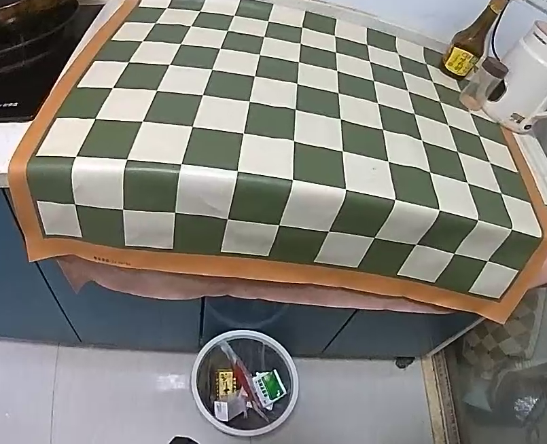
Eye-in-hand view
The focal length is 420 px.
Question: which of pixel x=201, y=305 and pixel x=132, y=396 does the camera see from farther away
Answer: pixel x=132, y=396

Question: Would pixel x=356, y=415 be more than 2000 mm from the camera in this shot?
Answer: No.

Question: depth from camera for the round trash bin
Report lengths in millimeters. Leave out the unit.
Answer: 960

